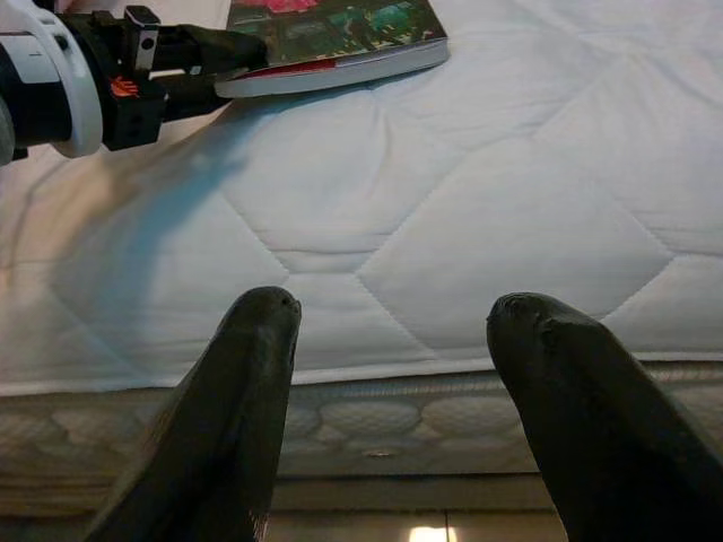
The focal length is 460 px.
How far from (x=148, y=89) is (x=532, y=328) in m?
0.21

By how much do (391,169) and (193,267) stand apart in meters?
0.13

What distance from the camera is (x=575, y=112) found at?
0.24 meters

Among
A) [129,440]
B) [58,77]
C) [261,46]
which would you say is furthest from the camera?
[129,440]

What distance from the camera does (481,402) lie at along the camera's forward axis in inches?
11.02

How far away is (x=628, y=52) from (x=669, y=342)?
161mm

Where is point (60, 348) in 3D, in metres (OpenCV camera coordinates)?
(-0.187, 0.049, 0.284)

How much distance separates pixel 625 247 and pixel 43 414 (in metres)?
0.39

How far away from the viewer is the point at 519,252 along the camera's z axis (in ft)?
0.75

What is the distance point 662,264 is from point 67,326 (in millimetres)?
334

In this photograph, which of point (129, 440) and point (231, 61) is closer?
point (231, 61)

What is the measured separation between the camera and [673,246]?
0.22 metres

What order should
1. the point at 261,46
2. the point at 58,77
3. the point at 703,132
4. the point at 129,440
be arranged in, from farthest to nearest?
the point at 129,440 → the point at 261,46 → the point at 703,132 → the point at 58,77

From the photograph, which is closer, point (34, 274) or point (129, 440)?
point (34, 274)

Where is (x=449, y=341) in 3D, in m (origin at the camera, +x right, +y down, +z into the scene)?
(0.046, 0.038, 0.242)

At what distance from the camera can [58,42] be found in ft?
0.62

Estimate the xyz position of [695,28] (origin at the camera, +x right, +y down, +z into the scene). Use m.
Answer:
(0.186, -0.134, 0.254)

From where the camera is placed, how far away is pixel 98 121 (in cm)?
20.7

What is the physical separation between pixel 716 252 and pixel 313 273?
19.8cm

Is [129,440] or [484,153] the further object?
[129,440]

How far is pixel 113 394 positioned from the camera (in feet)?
0.96

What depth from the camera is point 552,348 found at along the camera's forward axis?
0.241 feet

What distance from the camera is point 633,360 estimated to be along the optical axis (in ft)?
0.23
